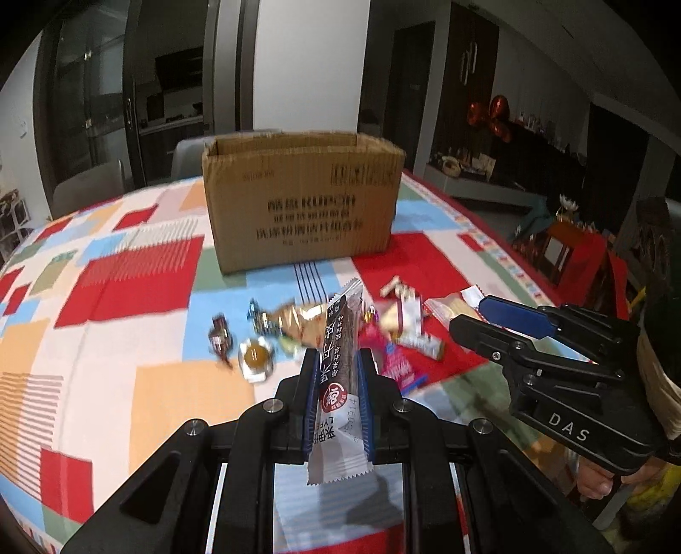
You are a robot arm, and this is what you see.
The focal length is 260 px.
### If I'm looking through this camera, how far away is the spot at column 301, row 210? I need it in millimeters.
roughly 287 millimeters

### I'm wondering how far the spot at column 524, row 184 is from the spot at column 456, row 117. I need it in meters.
roughly 1.406 meters

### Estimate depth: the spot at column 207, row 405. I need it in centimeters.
roughly 19.1 centimeters

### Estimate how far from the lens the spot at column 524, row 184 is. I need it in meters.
roughly 2.577 meters

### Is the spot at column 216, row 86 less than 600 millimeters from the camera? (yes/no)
no

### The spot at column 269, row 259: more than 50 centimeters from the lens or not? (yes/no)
no

